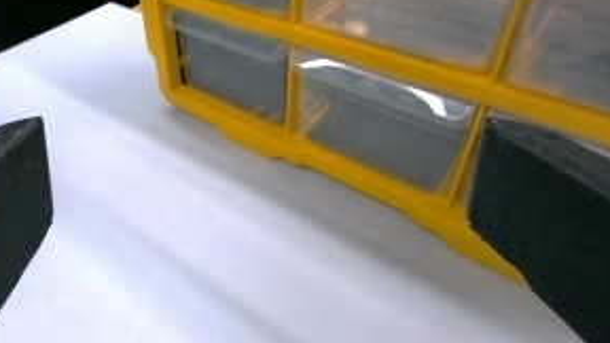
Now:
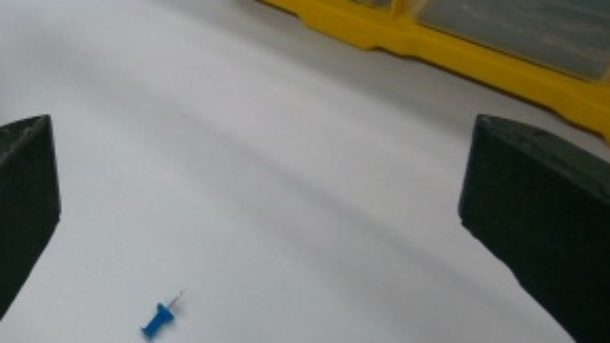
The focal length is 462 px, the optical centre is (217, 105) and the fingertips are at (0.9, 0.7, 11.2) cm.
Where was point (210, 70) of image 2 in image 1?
[141, 177]
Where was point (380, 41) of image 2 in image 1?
[280, 152]
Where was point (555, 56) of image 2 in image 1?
[404, 172]
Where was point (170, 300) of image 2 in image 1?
out of view
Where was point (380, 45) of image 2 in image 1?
[280, 155]
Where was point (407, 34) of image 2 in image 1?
[299, 150]
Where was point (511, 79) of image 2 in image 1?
[376, 189]
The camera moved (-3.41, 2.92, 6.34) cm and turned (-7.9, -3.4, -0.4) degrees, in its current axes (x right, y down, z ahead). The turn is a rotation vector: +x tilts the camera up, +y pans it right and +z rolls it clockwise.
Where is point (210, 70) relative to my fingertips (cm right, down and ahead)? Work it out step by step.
In image 1: (141, 177)
Lens distortion: small
Corrected for the turn = (141, 177) rotated by (7.9, 3.4, 0.4) degrees = (169, 112)
Shift in y = 112 - 70 = 42 px
Pixels from centre = 112 - 105 = 7 px
Depth = (focal length · move down - pixels from centre · move ahead) / shift = (462 · 2.92 - 7 · 6.34) / 42 = (1349.04 - 44.38) / 42 = 1304.66 / 42 = 31.1 cm
Right of the camera = (x - centre x) · depth / focal length = (210 - 217) · 31.1 / 462 = -0.5 cm
Down from the camera = (y - centre y) · depth / focal length = (70 - 105) · 31.1 / 462 = -2.4 cm
From the fingertips = (right, down, depth) - fingertips = (-0.5, -2.4, 31.1) - (0.9, 0.7, 11.2) = (-1.4, -3.1, 19.9) cm
Is that point where the fingertips would close? no
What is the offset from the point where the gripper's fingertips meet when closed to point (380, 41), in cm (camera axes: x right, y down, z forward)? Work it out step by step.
In image 1: (280, 152)
Lens distortion: small
Corrected for the turn = (280, 152) rotated by (7.9, 3.4, 0.4) degrees = (308, 89)
Shift in x = 308 - 380 = -72 px
Pixels from centre = 308 - 217 = 91 px
Depth = (focal length · move right - pixels from centre · move ahead) / shift = (462 · (-3.41) - 91 · 6.34) / (-72) = (-1575.42 - 576.94) / (-72) = -2152.36 / (-72) = 29.9 cm
Right of the camera = (x - centre x) · depth / focal length = (380 - 217) · 29.9 / 462 = 10.5 cm
Down from the camera = (y - centre y) · depth / focal length = (41 - 105) · 29.9 / 462 = -4.1 cm
From the fingertips = (right, down, depth) - fingertips = (10.5, -4.1, 29.9) - (0.9, 0.7, 11.2) = (9.6, -4.8, 18.7) cm
Is that point where the fingertips would close? no
